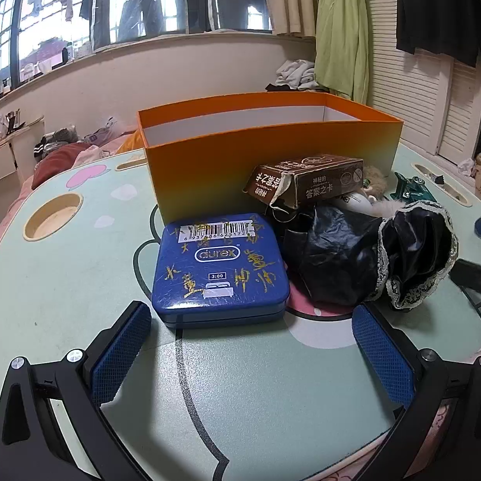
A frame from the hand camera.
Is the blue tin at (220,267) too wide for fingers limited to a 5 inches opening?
No.
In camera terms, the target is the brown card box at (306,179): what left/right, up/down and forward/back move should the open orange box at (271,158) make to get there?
Right by 0.6 inches / down by 0.8 inches / back by 1.0 inches.
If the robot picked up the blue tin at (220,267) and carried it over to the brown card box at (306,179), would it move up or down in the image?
Up.
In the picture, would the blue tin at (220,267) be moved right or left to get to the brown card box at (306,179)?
Right.
